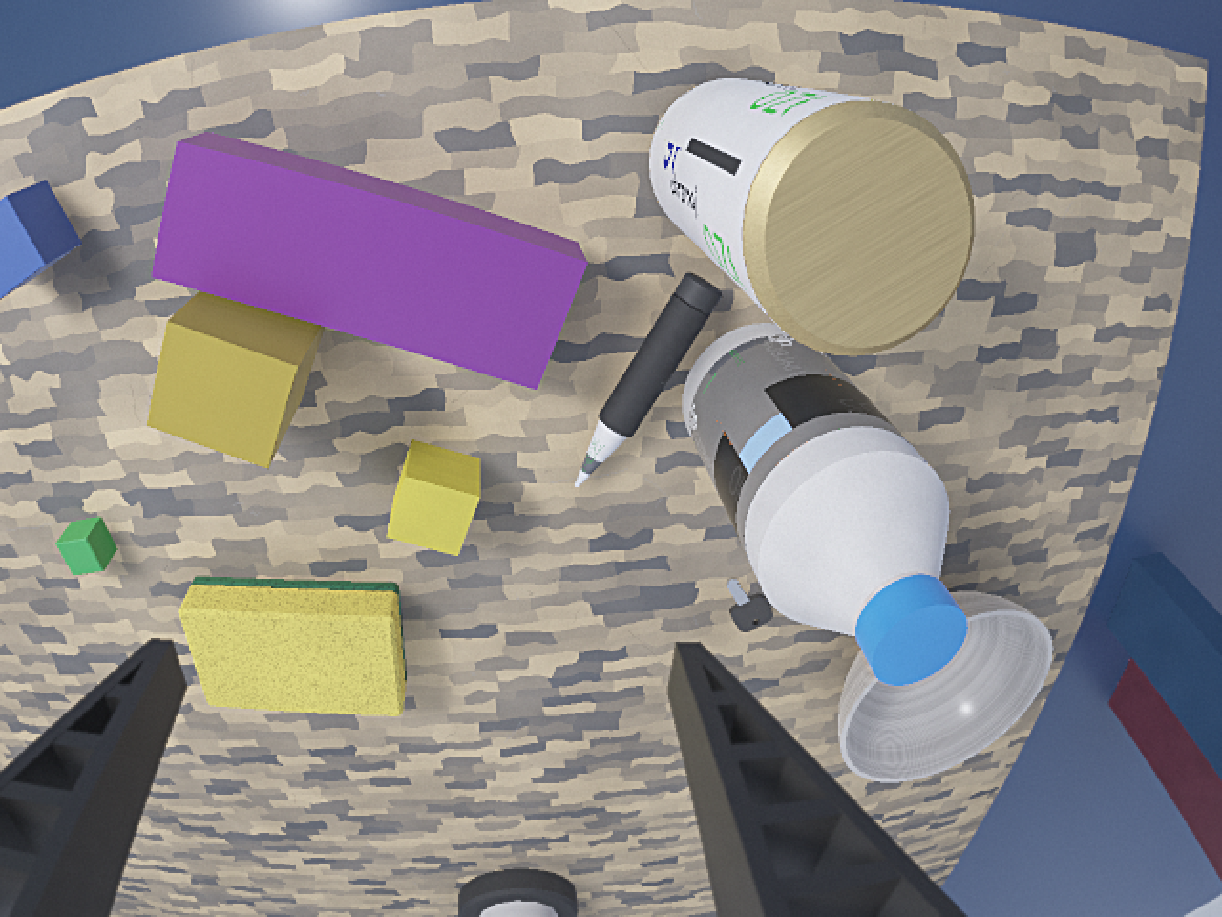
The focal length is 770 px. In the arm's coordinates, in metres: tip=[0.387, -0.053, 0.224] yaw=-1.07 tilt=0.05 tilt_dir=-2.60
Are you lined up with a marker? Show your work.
Marker: at (652, 367)
Going straight down, the gripper lands at: (460, 277)
Gap right in the picture ~ 0.074 m
Gap up in the picture ~ -0.040 m
Picture right, in the arm's axes = (cos(yaw), sin(yaw)) = (cos(-1.07), sin(-1.07)) = (0.480, -0.877)
Picture up, in the arm's axes = (-sin(yaw), cos(yaw)) = (0.877, 0.480)
Move = gap right * picture right + gap up * picture up = 0.074 * (0.480, -0.877) + (-0.040) * (0.877, 0.480) = (0.000, -0.084) m
New position = tip + move = (0.387, -0.053) + (0.000, -0.084) = (0.387, -0.137) m
Length of the move = sqrt(0.000**2 + (-0.084)**2) = 0.084 m
Lined up (within 0.02 m)? 0.084 >= 0.02, so no
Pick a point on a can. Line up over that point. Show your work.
Can: at (820, 207)
Going straight down, the gripper lands at: (460, 277)
Gap right in the picture ~ 0.087 m
Gap up in the picture ~ 0.046 m
Picture right, in the arm's axes = (cos(yaw), sin(yaw)) = (cos(-1.07), sin(-1.07)) = (0.480, -0.877)
Picture up, in the arm's axes = (-sin(yaw), cos(yaw)) = (0.877, 0.480)
Move = gap right * picture right + gap up * picture up = 0.087 * (0.480, -0.877) + 0.046 * (0.877, 0.480) = (0.082, -0.054) m
New position = tip + move = (0.387, -0.053) + (0.082, -0.054) = (0.469, -0.107) m
Length of the move = sqrt(0.082**2 + (-0.054)**2) = 0.098 m
Lined up to begin with (within 0.02 m)? 0.098 >= 0.02, so no
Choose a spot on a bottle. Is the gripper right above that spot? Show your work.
Bottle: at (825, 499)
Going straight down, the gripper lands at: (460, 277)
Gap right in the picture ~ 0.107 m
Gap up in the picture ~ -0.038 m
Picture right, in the arm's axes = (cos(yaw), sin(yaw)) = (cos(-1.07), sin(-1.07)) = (0.480, -0.877)
Picture up, in the arm's axes = (-sin(yaw), cos(yaw)) = (0.877, 0.480)
Move = gap right * picture right + gap up * picture up = 0.107 * (0.480, -0.877) + (-0.038) * (0.877, 0.480) = (0.018, -0.112) m
New position = tip + move = (0.387, -0.053) + (0.018, -0.112) = (0.405, -0.165) m
Length of the move = sqrt(0.018**2 + (-0.112)**2) = 0.113 m
Lined up (within 0.02 m)? 0.113 >= 0.02, so no
